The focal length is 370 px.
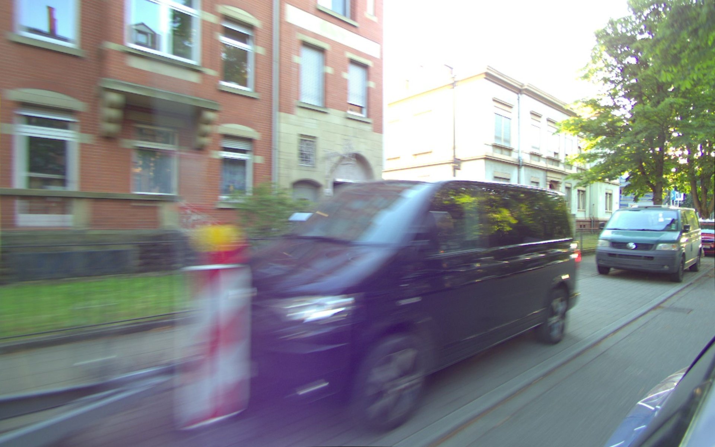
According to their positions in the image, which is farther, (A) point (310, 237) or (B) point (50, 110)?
(B) point (50, 110)

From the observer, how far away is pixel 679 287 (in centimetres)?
836

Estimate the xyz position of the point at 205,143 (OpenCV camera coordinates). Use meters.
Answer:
(-4.37, -2.14, 10.92)

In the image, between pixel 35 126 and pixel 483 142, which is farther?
pixel 483 142

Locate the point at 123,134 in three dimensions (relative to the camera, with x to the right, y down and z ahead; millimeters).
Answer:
(-6110, -2166, 9843)

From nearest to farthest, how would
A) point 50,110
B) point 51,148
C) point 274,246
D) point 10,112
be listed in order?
point 274,246
point 10,112
point 50,110
point 51,148

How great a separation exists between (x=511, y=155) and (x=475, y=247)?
22076 millimetres

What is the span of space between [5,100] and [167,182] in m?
3.88

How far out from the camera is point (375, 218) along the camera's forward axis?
3155mm

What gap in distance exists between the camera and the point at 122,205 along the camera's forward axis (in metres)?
8.64

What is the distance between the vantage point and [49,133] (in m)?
9.10

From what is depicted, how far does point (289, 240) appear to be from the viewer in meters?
3.36

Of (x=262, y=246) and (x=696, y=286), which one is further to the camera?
(x=696, y=286)

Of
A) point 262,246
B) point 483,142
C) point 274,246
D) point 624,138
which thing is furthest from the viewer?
point 483,142

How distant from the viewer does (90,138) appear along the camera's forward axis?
9392 mm

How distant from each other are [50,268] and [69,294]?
7.73ft

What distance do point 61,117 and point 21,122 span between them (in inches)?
89.6

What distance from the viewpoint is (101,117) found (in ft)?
31.0

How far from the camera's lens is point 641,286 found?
336 inches

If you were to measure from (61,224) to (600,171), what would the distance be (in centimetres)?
1912

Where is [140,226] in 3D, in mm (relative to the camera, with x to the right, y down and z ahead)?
(-5812, 185, 10110)

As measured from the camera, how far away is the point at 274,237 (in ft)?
13.0

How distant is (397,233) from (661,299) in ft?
23.9
